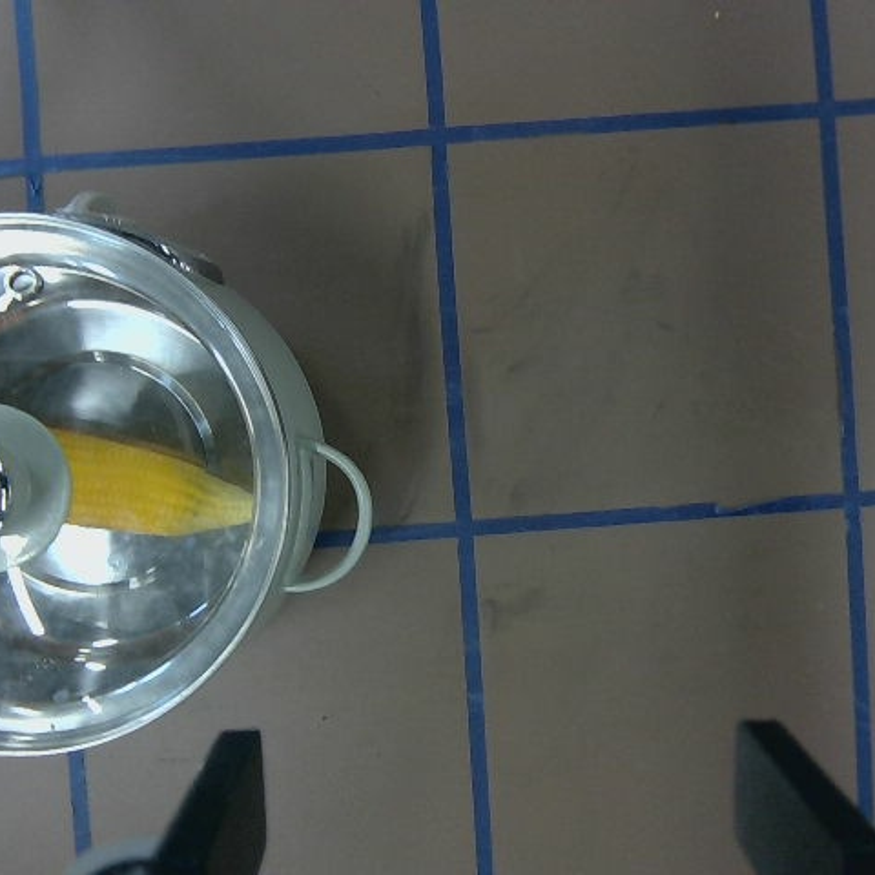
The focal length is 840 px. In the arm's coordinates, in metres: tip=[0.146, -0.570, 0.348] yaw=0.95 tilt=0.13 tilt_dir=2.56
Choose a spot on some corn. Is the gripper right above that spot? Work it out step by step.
Corn: at (144, 482)
Going straight down, the gripper lands at: (457, 554)
Offset right in the picture ≈ -0.146 m
Offset up in the picture ≈ 0.047 m
Picture right, in the arm's axes = (cos(yaw), sin(yaw)) = (cos(0.95), sin(0.95)) = (0.582, 0.813)
Picture up, in the arm's axes = (-sin(yaw), cos(yaw)) = (-0.813, 0.582)
Move = offset right × picture right + offset up × picture up = -0.146 × (0.582, 0.813) + 0.047 × (-0.813, 0.582) = (-0.123, -0.091) m
Target = tip + move = (0.146, -0.570) + (-0.123, -0.091) = (0.023, -0.661) m
Distance to move = √((-0.123)² + (-0.091)²) = 0.153 m
Lined up (within 0.02 m)? 0.153 ≥ 0.02, so no
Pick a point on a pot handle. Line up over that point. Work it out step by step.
Pot handle: at (336, 522)
Going straight down, the gripper lands at: (457, 554)
Offset right in the picture ≈ -0.072 m
Offset up in the picture ≈ 0.020 m
Picture right, in the arm's axes = (cos(yaw), sin(yaw)) = (cos(0.95), sin(0.95)) = (0.582, 0.813)
Picture up, in the arm's axes = (-sin(yaw), cos(yaw)) = (-0.813, 0.582)
Move = offset right × picture right + offset up × picture up = -0.072 × (0.582, 0.813) + 0.020 × (-0.813, 0.582) = (-0.058, -0.047) m
Target = tip + move = (0.146, -0.570) + (-0.058, -0.047) = (0.088, -0.617) m
Distance to move = √((-0.058)² + (-0.047)²) = 0.075 m
Lined up already (within 0.02 m)? 0.075 ≥ 0.02, so no
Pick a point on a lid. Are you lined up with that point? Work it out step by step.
Lid: at (117, 345)
Going straight down, the gripper lands at: (457, 554)
Offset right in the picture ≈ -0.161 m
Offset up in the picture ≈ 0.111 m
Picture right, in the arm's axes = (cos(yaw), sin(yaw)) = (cos(0.95), sin(0.95)) = (0.582, 0.813)
Picture up, in the arm's axes = (-sin(yaw), cos(yaw)) = (-0.813, 0.582)
Move = offset right × picture right + offset up × picture up = -0.161 × (0.582, 0.813) + 0.111 × (-0.813, 0.582) = (-0.184, -0.066) m
Target = tip + move = (0.146, -0.570) + (-0.184, -0.066) = (-0.038, -0.636) m
Distance to move = √((-0.184)² + (-0.066)²) = 0.195 m
Lined up (within 0.02 m)? 0.195 ≥ 0.02, so no
